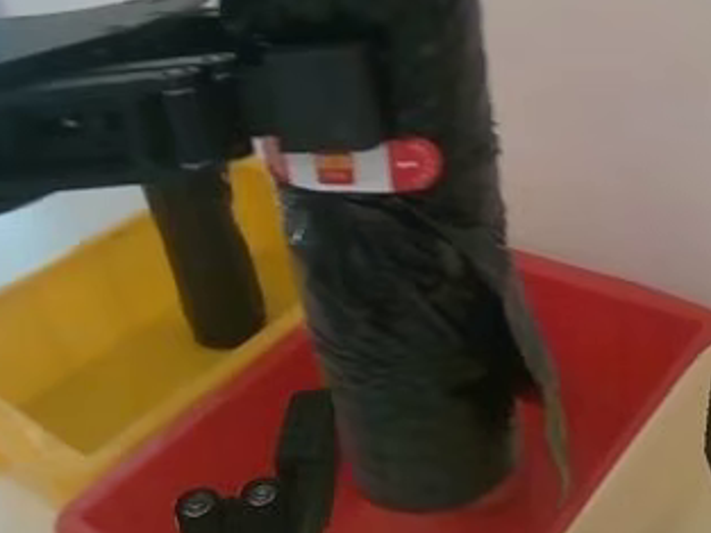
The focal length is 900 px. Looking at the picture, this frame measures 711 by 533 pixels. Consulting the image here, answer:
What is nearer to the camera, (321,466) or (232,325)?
(321,466)

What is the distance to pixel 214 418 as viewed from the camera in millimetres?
396

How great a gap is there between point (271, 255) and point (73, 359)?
0.131 meters

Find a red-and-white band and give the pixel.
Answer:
[348, 166]

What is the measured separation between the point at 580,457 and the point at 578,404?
0.096 ft

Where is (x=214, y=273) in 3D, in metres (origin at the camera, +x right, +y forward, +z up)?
(-0.072, 0.485, -0.003)

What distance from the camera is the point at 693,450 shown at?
0.343 metres

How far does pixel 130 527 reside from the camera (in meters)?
0.371

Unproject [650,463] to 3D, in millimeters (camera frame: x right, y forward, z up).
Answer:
(107, 318, -72)

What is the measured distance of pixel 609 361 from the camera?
40.5 centimetres

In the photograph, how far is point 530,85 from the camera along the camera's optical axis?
18.06 inches

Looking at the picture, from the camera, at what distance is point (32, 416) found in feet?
1.697

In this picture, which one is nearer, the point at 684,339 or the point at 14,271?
the point at 684,339

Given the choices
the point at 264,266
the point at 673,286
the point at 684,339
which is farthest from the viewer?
the point at 264,266

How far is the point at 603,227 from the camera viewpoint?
0.474m

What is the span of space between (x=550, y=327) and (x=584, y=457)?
0.203 ft

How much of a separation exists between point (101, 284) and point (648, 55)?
33.1 centimetres

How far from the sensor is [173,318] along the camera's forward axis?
55.9 centimetres
